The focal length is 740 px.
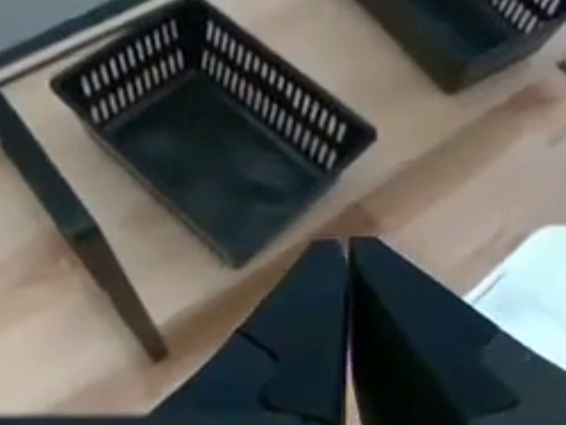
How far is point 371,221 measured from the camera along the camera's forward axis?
1.638 feet

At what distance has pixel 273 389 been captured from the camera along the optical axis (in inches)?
2.53

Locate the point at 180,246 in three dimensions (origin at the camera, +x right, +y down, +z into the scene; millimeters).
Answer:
(-62, 20, 450)

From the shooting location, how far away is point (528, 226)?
20.06 inches

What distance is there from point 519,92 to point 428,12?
0.10 m

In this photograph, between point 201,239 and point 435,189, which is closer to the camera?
point 201,239

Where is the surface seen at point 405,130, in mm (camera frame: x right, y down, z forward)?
(81, -55, 488)

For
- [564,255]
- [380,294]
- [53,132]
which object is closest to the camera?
[380,294]

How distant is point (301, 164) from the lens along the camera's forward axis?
1.542 feet

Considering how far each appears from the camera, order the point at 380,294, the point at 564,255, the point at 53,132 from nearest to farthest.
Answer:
1. the point at 380,294
2. the point at 564,255
3. the point at 53,132

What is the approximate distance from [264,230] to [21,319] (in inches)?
6.02

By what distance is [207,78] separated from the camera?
492mm

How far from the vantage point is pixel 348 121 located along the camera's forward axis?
0.42 meters

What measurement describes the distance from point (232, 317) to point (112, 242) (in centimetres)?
8.6

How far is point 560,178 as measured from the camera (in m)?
0.53

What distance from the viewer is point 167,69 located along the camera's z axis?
0.48 m

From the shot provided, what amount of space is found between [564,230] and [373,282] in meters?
0.35

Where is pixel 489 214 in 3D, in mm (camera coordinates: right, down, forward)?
(143, 1, 512)

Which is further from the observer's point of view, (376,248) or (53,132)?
(53,132)

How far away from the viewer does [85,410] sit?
0.42 m

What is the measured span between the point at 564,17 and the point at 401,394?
1.538 ft

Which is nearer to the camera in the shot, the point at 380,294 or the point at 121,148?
the point at 380,294

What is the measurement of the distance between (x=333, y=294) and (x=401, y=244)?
1.353 feet
